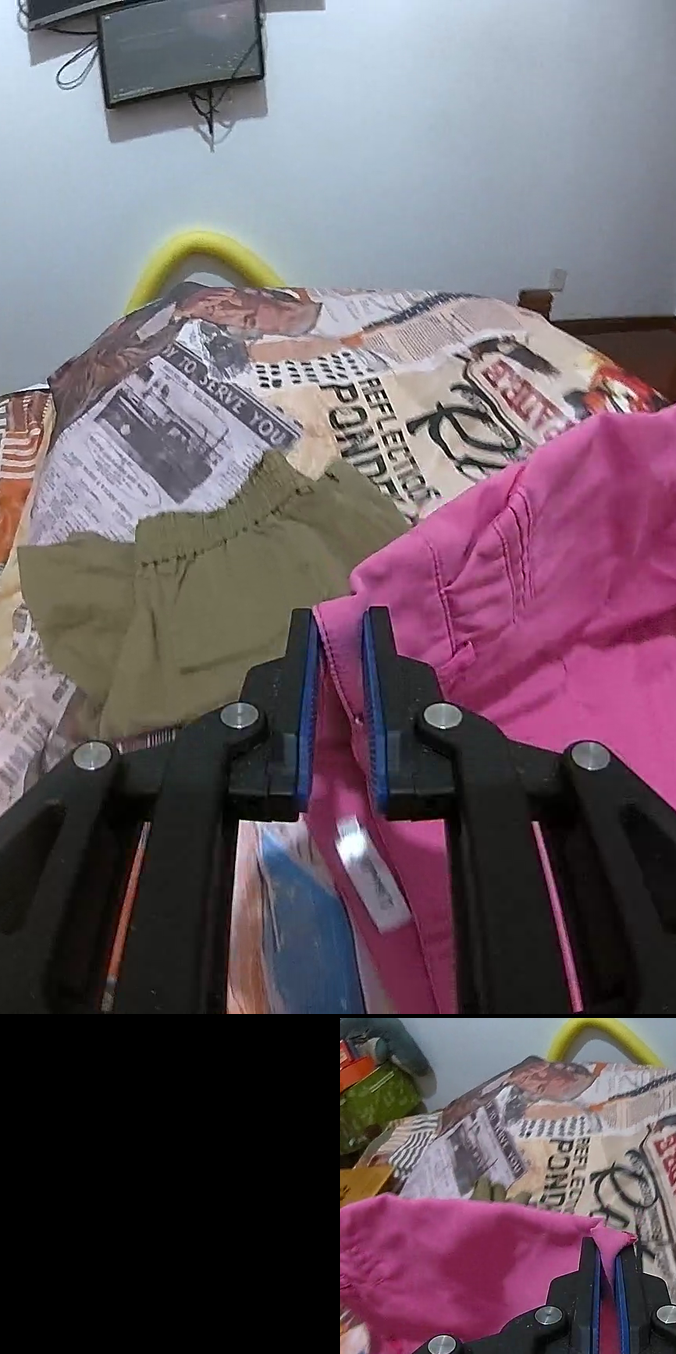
In three-dimensional space, how far apart are the point at column 376, row 1091 and the point at column 548, row 1237? -> 163 cm.
In three-dimensional space, how far apart are the point at column 462, row 1026 and the point at column 369, row 1237? -> 152 cm.
In three-dimensional space, how far apart are the point at column 402, row 1054 and the point at column 412, row 1024? -> 17 cm.
